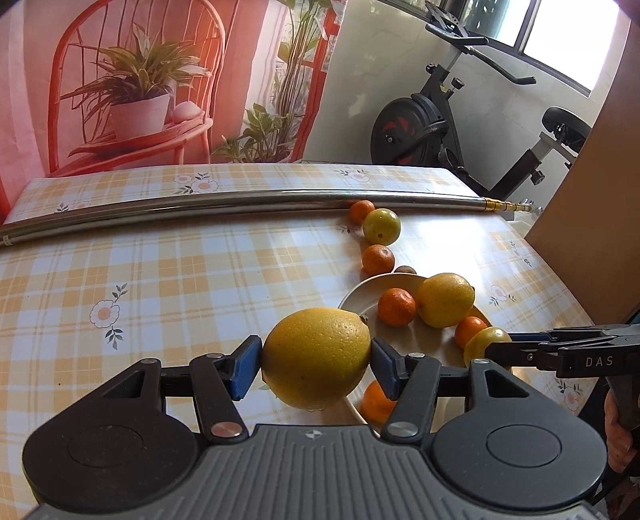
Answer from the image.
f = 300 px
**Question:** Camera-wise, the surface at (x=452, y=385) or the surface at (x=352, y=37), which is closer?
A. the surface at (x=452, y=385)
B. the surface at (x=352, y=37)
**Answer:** A

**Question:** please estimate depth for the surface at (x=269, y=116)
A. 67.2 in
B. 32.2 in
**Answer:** B

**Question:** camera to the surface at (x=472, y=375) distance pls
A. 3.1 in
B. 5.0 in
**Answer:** A

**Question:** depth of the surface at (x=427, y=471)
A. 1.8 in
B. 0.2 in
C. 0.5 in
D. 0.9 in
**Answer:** A

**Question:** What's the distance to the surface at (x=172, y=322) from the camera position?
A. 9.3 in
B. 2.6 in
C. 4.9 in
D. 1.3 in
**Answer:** A

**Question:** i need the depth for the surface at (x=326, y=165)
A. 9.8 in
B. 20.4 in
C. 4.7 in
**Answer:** B

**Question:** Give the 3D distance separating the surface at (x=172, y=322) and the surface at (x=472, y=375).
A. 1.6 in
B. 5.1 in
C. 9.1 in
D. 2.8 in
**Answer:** C

